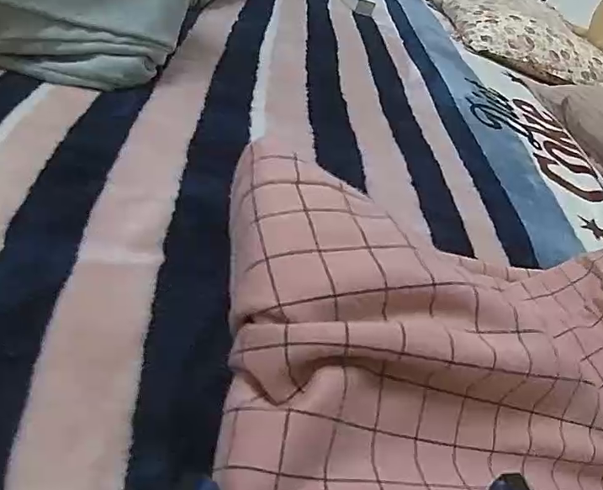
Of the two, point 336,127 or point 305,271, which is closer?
point 305,271

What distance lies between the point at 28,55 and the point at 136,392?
25.3 cm

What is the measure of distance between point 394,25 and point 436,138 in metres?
0.366

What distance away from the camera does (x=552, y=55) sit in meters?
0.750

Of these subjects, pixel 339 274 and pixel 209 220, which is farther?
pixel 209 220

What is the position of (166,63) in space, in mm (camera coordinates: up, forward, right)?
(137, 358, -100)

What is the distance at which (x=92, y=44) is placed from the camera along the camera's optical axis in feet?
0.965

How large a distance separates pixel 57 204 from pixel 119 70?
0.134 meters

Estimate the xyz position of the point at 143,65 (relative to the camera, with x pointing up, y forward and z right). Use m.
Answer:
(0.120, 0.313, -0.103)

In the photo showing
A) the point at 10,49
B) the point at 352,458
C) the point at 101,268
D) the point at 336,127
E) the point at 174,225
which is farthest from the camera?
the point at 336,127

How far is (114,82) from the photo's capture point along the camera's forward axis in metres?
0.305

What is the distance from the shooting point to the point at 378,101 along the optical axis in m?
0.434

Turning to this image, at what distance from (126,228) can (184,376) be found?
7.7 centimetres

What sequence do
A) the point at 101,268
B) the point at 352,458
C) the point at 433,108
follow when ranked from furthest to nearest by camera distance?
the point at 433,108 > the point at 101,268 > the point at 352,458

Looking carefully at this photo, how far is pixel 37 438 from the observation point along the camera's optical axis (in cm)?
13.1

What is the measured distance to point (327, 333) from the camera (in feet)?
0.445

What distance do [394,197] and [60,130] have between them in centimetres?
19.6

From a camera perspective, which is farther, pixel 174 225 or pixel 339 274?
pixel 174 225

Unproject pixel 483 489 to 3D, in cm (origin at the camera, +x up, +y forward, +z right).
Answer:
(-7.2, 13.4, 5.4)

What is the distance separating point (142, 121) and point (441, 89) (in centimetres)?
35.5

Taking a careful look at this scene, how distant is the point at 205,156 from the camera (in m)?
0.273

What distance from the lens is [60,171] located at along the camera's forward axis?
22.5 cm

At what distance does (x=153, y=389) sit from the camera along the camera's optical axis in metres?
0.158
